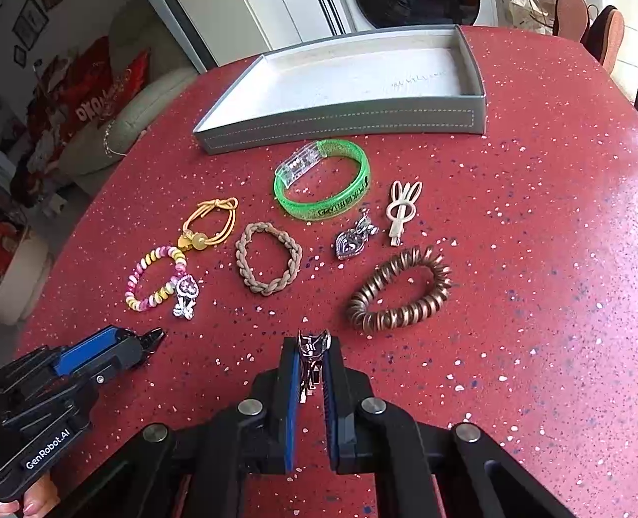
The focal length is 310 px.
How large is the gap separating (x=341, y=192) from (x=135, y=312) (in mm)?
199

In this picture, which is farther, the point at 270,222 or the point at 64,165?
the point at 64,165

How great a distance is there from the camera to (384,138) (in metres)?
0.245

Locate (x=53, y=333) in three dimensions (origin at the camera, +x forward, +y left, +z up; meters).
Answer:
(0.277, 0.338, -0.092)

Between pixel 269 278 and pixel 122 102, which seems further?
pixel 122 102

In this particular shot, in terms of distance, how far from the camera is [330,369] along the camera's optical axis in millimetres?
89

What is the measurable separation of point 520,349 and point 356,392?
0.105m

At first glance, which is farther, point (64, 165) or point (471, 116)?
point (64, 165)

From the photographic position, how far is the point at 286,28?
105.2 cm

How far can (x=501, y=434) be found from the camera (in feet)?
0.362

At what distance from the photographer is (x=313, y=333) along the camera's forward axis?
171mm

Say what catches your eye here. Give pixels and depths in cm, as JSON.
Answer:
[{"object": "grey tray", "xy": [342, 120], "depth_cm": 24.5}, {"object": "small metal hair clip", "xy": [312, 353], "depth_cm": 11.9}, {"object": "red table", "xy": [566, 327], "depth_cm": 12.3}]

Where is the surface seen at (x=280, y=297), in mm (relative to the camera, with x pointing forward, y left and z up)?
(193, 24, -24)

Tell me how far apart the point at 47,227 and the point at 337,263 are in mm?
3325

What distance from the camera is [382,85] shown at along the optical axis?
28.8 centimetres

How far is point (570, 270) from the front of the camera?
137 mm

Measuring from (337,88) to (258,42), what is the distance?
0.917 metres

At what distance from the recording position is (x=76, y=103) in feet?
4.806
